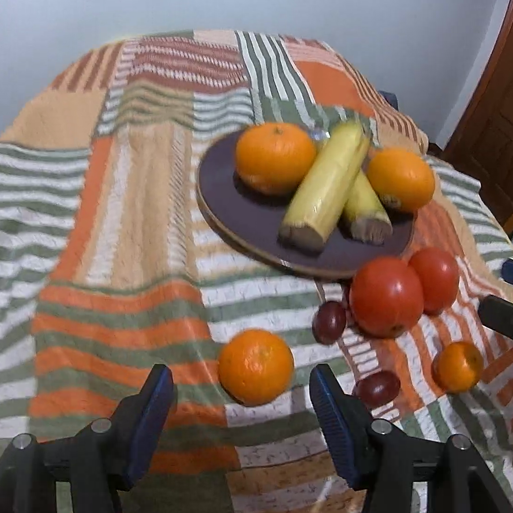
1. Which way should the camera turn, left or right, for the red tomato at x=385, y=289 to leave the frame before whatever is at the centre of the current view does?
left
2. A speaker who always confuses left and right asks for 'the left one' of the small orange fruit at x=256, y=363 and the red tomato at x=385, y=289 in this picture. Which do they actually want, the small orange fruit at x=256, y=363 or the red tomato at x=385, y=289?
the red tomato
3. If a banner gradually covered the image from the top down, which of the large orange at x=274, y=154 or the small orange fruit at x=256, y=363 would be hidden first?
the large orange
